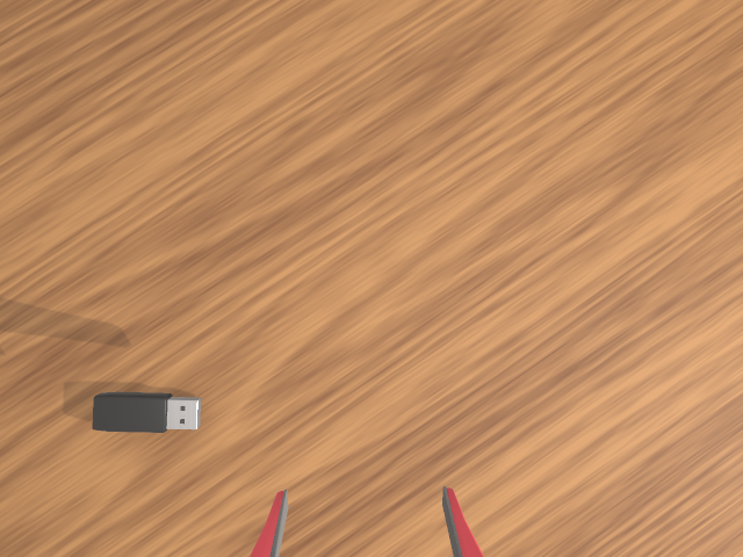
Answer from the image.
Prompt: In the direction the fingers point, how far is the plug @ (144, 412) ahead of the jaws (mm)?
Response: 45

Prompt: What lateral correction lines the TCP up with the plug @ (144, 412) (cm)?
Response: left by 8.8

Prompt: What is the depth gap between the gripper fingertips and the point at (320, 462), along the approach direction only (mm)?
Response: 47

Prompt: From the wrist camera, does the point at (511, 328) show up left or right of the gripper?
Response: right

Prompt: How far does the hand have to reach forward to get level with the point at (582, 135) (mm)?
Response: 94

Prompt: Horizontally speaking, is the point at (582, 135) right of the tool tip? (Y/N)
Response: Y

